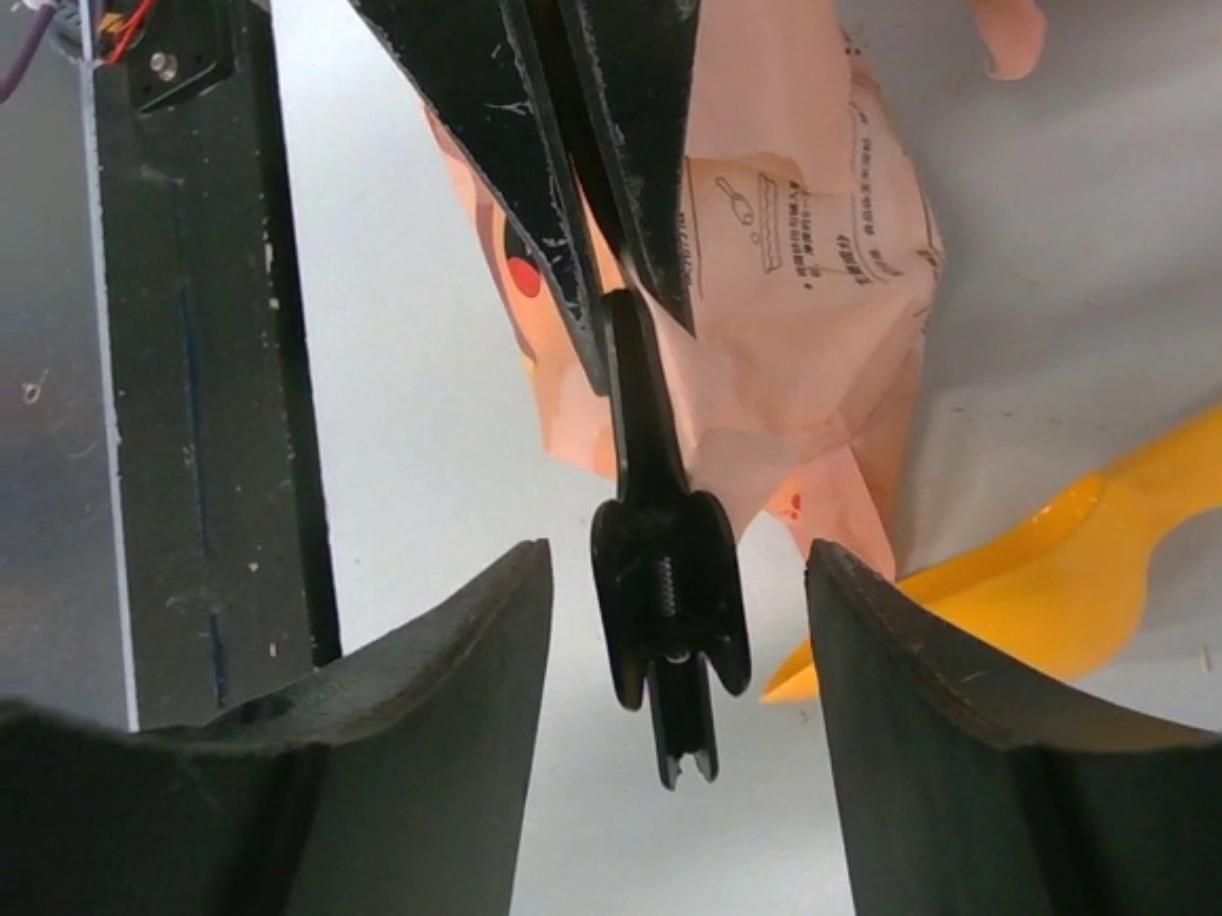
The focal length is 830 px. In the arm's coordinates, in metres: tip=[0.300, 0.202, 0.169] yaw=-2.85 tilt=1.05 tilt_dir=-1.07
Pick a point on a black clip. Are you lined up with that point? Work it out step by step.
Black clip: at (663, 545)
Spot straight below the gripper: (678, 561)
Error right in the picture ≈ 0.000 m
Error up in the picture ≈ 0.002 m
Picture right, in the arm's axes = (cos(yaw), sin(yaw)) = (cos(-2.85), sin(-2.85)) = (-0.958, -0.287)
Picture up, in the arm's axes = (-sin(yaw), cos(yaw)) = (0.287, -0.958)
Move = error right × picture right + error up × picture up = 0.000 × (-0.958, -0.287) + 0.002 × (0.287, -0.958) = (0.001, -0.002) m
New position = tip + move = (0.300, 0.202) + (0.001, -0.002) = (0.301, 0.200) m
Length of the move = √(0.001² + (-0.002)²) = 0.002 m
Lined up (within 0.02 m)? 0.002 < 0.02, so yes
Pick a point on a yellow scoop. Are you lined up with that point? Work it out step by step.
Yellow scoop: at (1052, 594)
Spot straight below the gripper: (678, 561)
Error right in the picture ≈ 0.069 m
Error up in the picture ≈ -0.008 m
Picture right, in the arm's axes = (cos(yaw), sin(yaw)) = (cos(-2.85), sin(-2.85)) = (-0.958, -0.287)
Picture up, in the arm's axes = (-sin(yaw), cos(yaw)) = (0.287, -0.958)
Move = error right × picture right + error up × picture up = 0.069 × (-0.958, -0.287) + (-0.008) × (0.287, -0.958) = (-0.068, -0.012) m
New position = tip + move = (0.300, 0.202) + (-0.068, -0.012) = (0.232, 0.190) m
Length of the move = √((-0.068)² + (-0.012)²) = 0.069 m
Lined up (within 0.02 m)? 0.069 ≥ 0.02, so no
